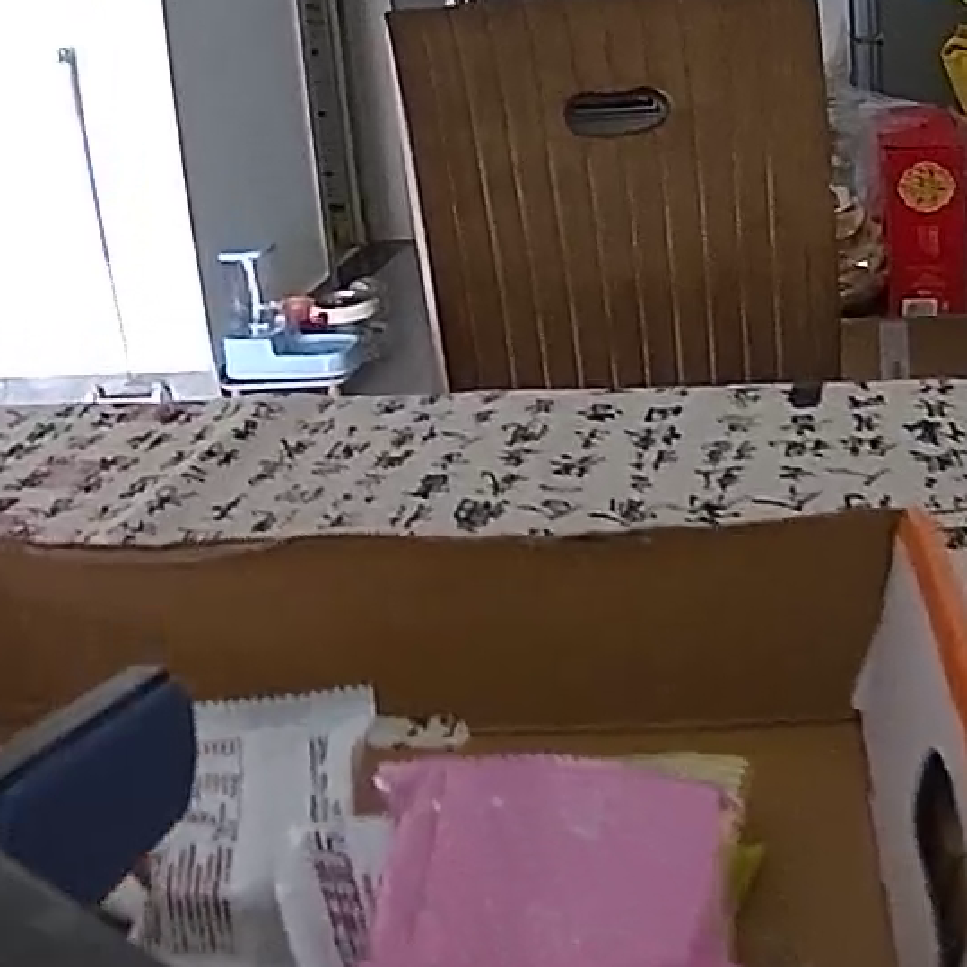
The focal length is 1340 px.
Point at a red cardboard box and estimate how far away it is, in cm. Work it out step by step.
Pixel: (923, 153)
Endpoints: (922, 107), (931, 312)
Span in pixels = √((931 − 922)² + (312 − 107)²) = 205 px
Actual span ≈ 29.2 cm
Distance = focal length × actual span ÷ span in pixels = 1340 × 29.2 ÷ 205 = 190.9 cm
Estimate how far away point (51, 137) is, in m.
2.690
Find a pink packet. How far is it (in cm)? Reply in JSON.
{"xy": [555, 897], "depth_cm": 21.4}
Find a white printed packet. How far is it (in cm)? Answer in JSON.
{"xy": [275, 761], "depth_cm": 29.8}
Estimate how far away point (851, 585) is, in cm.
35.9
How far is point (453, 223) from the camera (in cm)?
114.2
